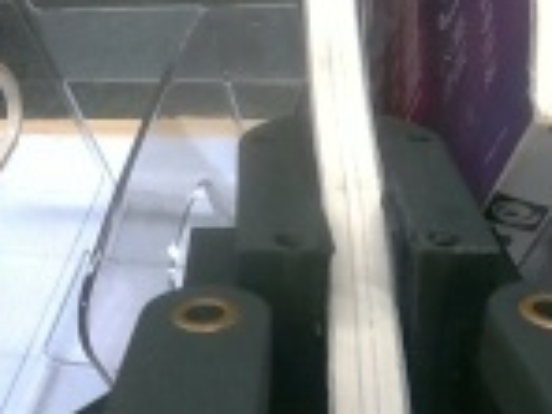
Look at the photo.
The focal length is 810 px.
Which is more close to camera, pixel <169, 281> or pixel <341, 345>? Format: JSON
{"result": "pixel <341, 345>"}
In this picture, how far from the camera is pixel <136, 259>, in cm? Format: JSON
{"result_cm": 27.1}
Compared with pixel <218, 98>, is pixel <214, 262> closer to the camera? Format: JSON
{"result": true}
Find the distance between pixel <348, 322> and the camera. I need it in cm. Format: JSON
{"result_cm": 8.0}
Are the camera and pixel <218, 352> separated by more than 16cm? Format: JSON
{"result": false}
